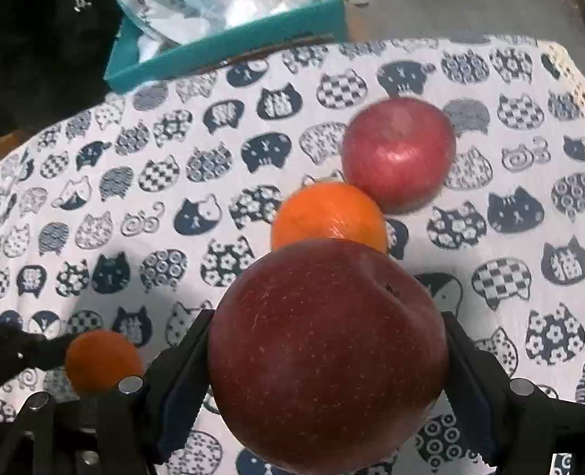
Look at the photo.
[request] Distance from camera: which is greater, the spot at pixel [518, 90] or the spot at pixel [97, 250]?
[reply] spot at pixel [97, 250]
[request] Distance from camera: which is greater, the spot at pixel [221, 245] or the spot at pixel [355, 238]?
[reply] spot at pixel [221, 245]
[request] Distance from camera: which is greater, the spot at pixel [313, 410] or the spot at pixel [522, 47]?
[reply] spot at pixel [522, 47]
[request] For the log: distance between the spot at pixel [424, 134] and the spot at pixel [518, 90] in centimetres?
[reply] 13.5
[request] Tell me the distance between the spot at pixel [355, 238] and the spot at pixel [313, 410]. [centimetres]
[reply] 11.4
[request] What is the distance between the camera and the spot at pixel [424, 134] in centimetres?
[reply] 17.7
